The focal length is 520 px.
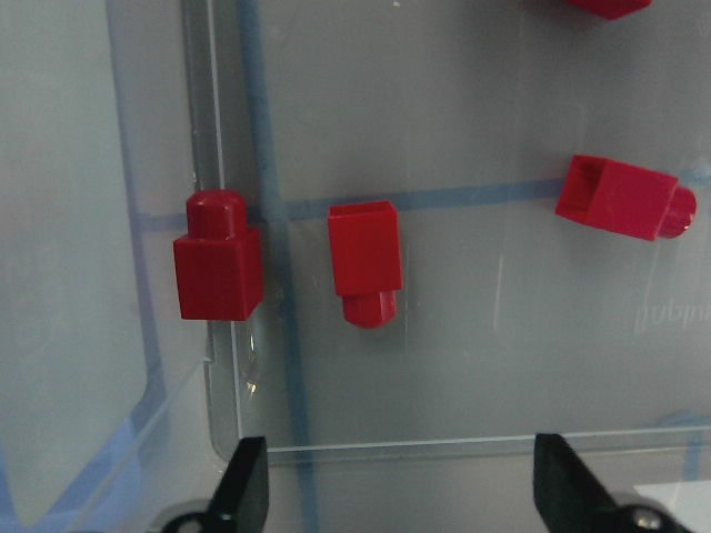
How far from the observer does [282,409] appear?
0.289 meters

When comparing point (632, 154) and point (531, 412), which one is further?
point (531, 412)

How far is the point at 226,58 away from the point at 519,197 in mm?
160

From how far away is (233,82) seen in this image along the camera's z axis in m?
0.244

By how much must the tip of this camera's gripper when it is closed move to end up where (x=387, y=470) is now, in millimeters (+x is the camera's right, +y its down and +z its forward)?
(5, 62, 144)

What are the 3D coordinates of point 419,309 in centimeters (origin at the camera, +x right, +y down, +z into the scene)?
(3.3, 2.2, 28.0)

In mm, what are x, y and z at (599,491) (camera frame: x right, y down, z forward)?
(54, 50, 116)

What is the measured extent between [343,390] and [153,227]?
134 mm

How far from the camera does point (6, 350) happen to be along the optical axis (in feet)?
0.468

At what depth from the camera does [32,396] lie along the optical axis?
15.6cm

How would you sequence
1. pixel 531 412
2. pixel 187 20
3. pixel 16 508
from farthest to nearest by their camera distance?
pixel 531 412 > pixel 187 20 > pixel 16 508

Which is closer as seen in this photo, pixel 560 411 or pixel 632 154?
pixel 632 154

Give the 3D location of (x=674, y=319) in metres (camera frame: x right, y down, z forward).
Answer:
(0.179, 0.029, 0.291)

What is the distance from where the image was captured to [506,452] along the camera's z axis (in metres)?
0.306

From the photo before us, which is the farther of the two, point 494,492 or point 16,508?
point 494,492

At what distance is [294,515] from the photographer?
308 mm

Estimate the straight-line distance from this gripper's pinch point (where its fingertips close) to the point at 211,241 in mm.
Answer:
123

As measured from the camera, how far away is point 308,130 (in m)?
0.252

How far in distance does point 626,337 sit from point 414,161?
0.157m

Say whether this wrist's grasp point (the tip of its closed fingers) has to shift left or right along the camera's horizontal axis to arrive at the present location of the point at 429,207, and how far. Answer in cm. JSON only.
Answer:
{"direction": "right", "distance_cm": 2.4}

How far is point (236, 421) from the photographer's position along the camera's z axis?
0.949 feet

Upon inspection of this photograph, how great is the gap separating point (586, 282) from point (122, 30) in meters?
0.264

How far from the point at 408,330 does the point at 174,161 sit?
14.9 cm

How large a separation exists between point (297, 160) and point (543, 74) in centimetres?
12.8

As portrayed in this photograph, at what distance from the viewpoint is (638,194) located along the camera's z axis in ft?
0.769

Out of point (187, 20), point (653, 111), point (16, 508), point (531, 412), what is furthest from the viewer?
point (531, 412)

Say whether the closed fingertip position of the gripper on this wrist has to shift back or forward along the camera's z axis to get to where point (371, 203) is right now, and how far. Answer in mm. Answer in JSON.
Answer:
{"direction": "forward", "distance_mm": 94}
